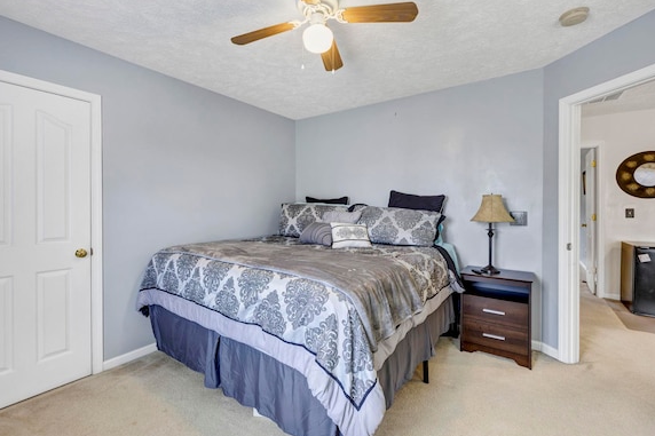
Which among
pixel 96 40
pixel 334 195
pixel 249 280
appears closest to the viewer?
pixel 249 280

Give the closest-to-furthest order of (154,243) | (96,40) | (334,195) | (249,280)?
(249,280)
(96,40)
(154,243)
(334,195)

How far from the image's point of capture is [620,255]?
4.05 meters

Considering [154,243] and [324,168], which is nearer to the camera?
[154,243]

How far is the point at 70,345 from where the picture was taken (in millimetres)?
2158

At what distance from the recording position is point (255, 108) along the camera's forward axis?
3559 mm

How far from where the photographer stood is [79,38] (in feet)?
6.79

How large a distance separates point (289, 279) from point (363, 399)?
65 cm

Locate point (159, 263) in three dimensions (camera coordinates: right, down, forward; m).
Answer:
(-1.36, 0.37, 2.42)

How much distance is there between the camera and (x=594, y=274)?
4329 millimetres

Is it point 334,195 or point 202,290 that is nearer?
point 202,290

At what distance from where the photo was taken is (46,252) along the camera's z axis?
204cm

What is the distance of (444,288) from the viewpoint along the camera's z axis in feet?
8.24

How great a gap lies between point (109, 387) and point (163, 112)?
220 centimetres

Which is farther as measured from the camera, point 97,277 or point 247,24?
point 97,277

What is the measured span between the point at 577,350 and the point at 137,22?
158 inches

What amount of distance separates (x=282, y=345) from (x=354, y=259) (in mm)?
764

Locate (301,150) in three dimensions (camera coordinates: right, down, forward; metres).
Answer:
(-0.36, -0.94, 4.15)

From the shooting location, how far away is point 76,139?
7.03 ft

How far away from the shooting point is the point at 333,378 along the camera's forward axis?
4.36ft

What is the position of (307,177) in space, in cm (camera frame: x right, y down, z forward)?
(-28, -55, 411)

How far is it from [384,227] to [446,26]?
1.64 metres

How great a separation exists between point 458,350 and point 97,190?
10.5 ft
